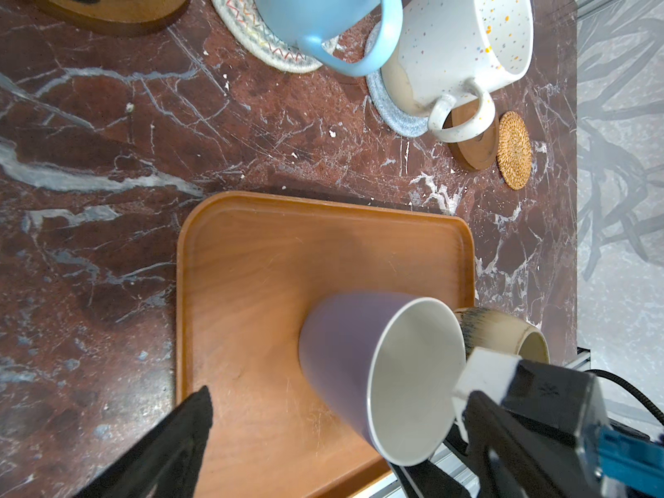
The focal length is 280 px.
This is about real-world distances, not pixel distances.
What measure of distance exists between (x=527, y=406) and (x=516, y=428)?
0.124 feet

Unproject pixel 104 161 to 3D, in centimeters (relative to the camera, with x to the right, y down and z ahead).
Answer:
(-12.2, -4.4, 15.3)

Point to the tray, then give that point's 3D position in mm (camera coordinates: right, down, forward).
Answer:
[250,267], at (-55, 11, 193)

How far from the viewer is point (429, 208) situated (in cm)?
30.7

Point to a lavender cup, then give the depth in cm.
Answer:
(341, 358), 16.4 cm

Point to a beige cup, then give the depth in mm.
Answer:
(496,330), 236 mm

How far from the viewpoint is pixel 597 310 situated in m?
0.61

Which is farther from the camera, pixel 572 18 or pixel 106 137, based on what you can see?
pixel 572 18

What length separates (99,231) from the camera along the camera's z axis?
0.15 metres

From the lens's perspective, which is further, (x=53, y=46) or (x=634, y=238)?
(x=634, y=238)

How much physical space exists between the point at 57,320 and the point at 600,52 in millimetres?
981

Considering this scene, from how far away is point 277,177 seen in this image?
0.21 m

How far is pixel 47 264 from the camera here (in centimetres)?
14.1

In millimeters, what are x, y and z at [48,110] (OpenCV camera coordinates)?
(-140, -64, 141)

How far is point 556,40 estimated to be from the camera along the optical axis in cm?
51.7

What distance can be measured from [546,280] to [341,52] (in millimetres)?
491

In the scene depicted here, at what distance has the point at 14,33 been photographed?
13.5 cm

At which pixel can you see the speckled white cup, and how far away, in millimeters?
(457,38), 189 millimeters

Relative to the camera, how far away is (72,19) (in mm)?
143

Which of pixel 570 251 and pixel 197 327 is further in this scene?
pixel 570 251

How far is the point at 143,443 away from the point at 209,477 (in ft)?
0.47

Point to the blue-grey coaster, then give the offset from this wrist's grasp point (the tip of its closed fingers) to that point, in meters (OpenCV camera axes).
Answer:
(393, 118), offset (0.058, -0.167, 0.172)
